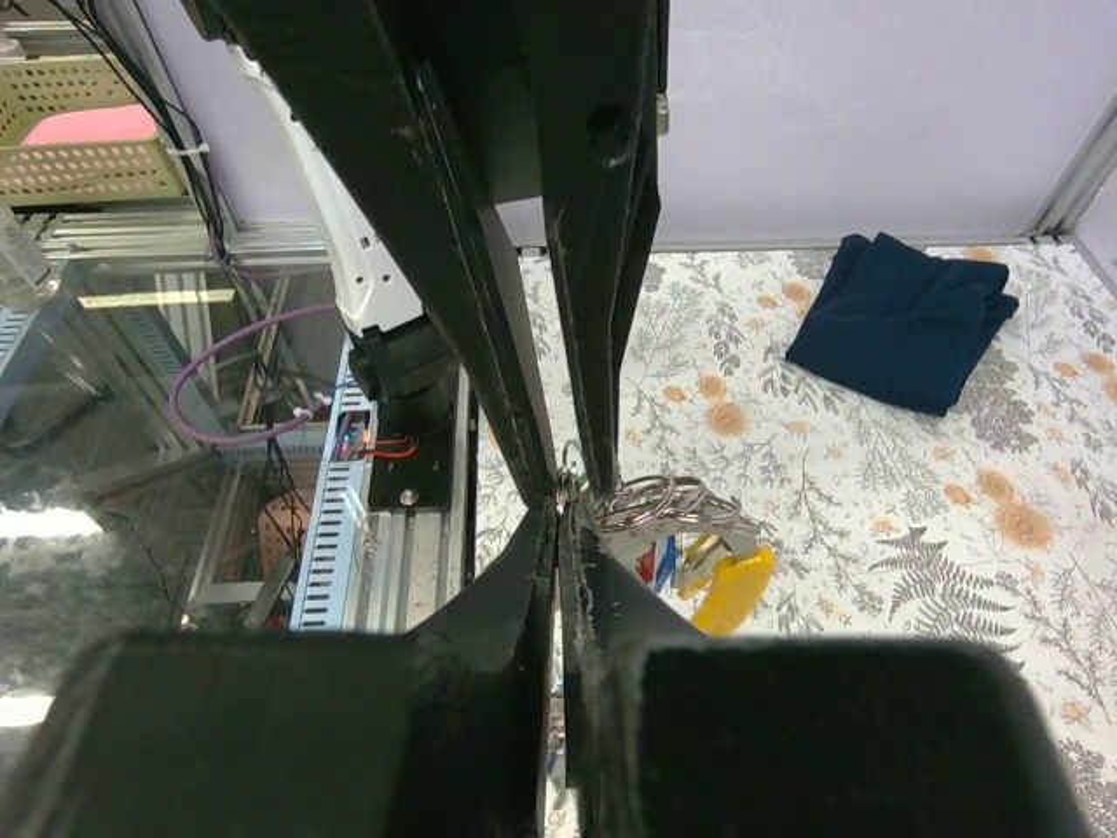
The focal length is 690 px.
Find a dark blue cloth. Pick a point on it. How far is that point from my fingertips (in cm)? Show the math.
Where the fingertips would meet: at (561, 512), depth ≈ 14.9 cm
Dark blue cloth: at (901, 323), depth ≈ 67.2 cm
Forward = object depth − fingertip depth = 67.2 − 14.9 = 52.3 cm
Right of the fingertips ≈ 33.4 cm
Down from the fingertips ≈ -12.0 cm
Straight-line distance = √(forward² + right² + down²) = √(52.3² + 33.4² + (-12.0)²) = 63.2 cm
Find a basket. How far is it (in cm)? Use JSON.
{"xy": [75, 173], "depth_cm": 81.4}
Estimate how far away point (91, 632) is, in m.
0.515
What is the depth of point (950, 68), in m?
0.707
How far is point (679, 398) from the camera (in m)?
0.659
